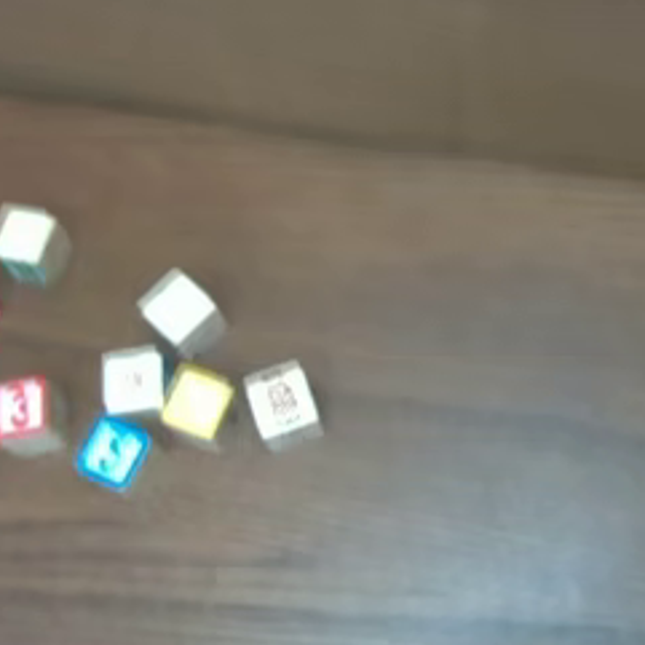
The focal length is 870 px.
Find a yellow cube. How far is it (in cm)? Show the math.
Location: (202, 392)
Endpoints: (185, 434), (210, 370)
Span in the image = √((210 - 185)² + (434 - 370)²) = 69 px
True span ≈ 3.6 cm
Depth = focal length × true span / span in the image = 870 × 3.6 / 69 = 45.4 cm
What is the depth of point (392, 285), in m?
0.50
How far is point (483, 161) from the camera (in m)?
0.52
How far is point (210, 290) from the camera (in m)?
0.51
